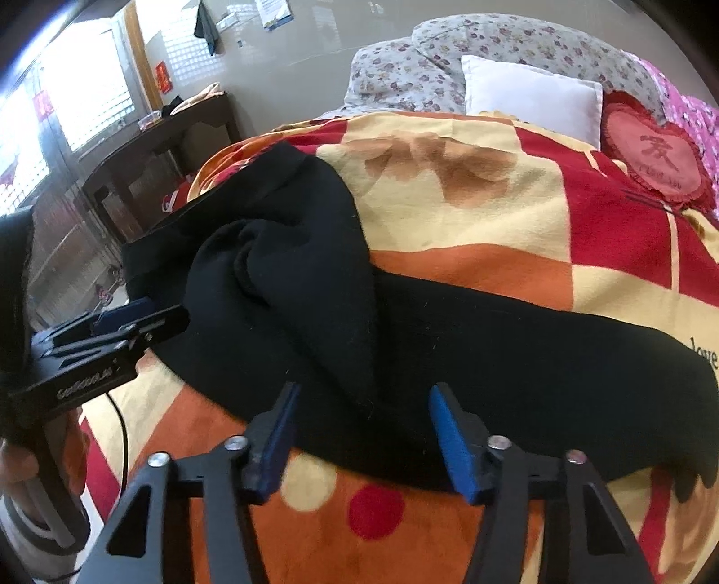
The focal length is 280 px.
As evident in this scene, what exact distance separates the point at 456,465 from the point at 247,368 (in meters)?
0.130

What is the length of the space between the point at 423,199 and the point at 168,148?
91.84 inches

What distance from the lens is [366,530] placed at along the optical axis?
0.110 metres

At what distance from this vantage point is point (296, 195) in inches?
10.05

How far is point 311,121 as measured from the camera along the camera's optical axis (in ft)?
1.920

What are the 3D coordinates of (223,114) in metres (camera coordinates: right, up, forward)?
(-0.829, 1.230, 1.178)

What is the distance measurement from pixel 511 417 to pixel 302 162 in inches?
11.55

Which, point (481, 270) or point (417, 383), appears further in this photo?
point (481, 270)

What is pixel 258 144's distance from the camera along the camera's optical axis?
497 millimetres

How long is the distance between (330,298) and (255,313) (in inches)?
2.61

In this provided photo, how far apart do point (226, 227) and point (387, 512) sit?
0.276m

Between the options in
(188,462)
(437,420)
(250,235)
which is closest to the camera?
(188,462)

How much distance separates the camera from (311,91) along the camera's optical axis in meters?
1.021

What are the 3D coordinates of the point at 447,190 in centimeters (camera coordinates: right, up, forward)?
(7.7, 11.5, 22.0)

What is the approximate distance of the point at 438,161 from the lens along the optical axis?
218 millimetres

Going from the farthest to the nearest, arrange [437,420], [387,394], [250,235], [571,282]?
[250,235] → [571,282] → [387,394] → [437,420]

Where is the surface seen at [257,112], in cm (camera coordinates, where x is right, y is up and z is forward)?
(-60.7, 120.9, 121.2)

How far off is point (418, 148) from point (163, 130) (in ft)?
5.030

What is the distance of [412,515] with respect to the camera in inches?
4.41

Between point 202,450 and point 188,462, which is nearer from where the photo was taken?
point 188,462

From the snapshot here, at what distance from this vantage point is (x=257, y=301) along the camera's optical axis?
19.0 centimetres

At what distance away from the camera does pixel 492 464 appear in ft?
0.221
